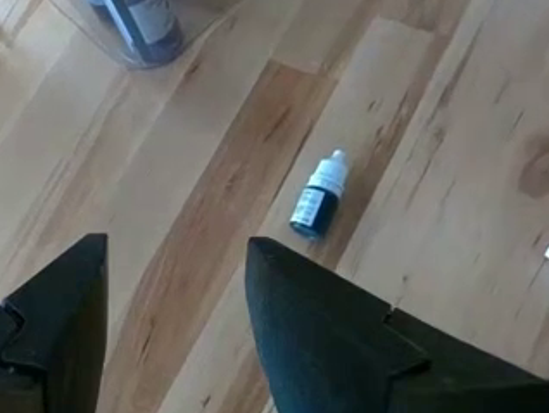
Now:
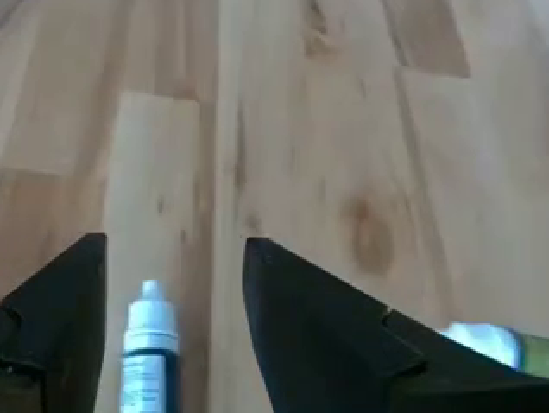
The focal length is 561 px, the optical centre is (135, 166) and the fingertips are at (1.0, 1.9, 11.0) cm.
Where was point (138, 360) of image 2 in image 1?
[312, 191]
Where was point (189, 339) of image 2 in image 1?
[355, 193]
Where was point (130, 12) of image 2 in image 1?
out of view
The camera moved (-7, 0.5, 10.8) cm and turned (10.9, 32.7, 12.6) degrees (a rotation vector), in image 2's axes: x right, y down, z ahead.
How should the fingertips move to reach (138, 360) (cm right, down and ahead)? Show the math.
Match in image 1: (312, 191)
Lens distortion: small
Corrected for the turn = (312, 191) rotated by (-10.9, -32.7, -12.6) degrees = (-2, 297)
Parallax in x = -2 - 138 = -140 px
Pixels from centre = -2 - 135 = -137 px
Depth = (focal length * move right - pixels from centre * move ahead) / parallax = (561 * (-7) - (-137) * 10.8) / (-140) = (-3927 - (-1479.6)) / (-140) = -2447.4 / (-140) = 17.5 cm
Right of the camera = (x - centre x) * depth / focal length = (138 - 135) * 17.5 / 561 = 0.1 cm
Down from the camera = (y - centre y) * depth / focal length = (360 - 166) * 17.5 / 561 = 6.1 cm
Offset = (right, down, depth) - fingertips = (0.1, 6.1, 17.5) - (1.0, 1.9, 11.0) = (-0.9, 4.2, 6.5) cm
Would the fingertips close on that exact spot? no
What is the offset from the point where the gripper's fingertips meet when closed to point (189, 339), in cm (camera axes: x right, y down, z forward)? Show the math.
Match in image 1: (355, 193)
Lens distortion: small
Corrected for the turn = (355, 193) rotated by (-10.9, -32.7, -12.6) degrees = (38, 287)
Parallax in x = 38 - 189 = -151 px
Pixels from centre = 38 - 135 = -97 px
Depth = (focal length * move right - pixels from centre * move ahead) / parallax = (561 * (-7) - (-97) * 10.8) / (-151) = (-3927 - (-1047.6)) / (-151) = -2879.4 / (-151) = 19.1 cm
Right of the camera = (x - centre x) * depth / focal length = (189 - 135) * 19.1 / 561 = 1.8 cm
Down from the camera = (y - centre y) * depth / focal length = (339 - 166) * 19.1 / 561 = 5.9 cm
Offset = (right, down, depth) - fingertips = (1.8, 5.9, 19.1) - (1.0, 1.9, 11.0) = (0.8, 4.0, 8.1) cm
Would the fingertips close on that exact spot? no
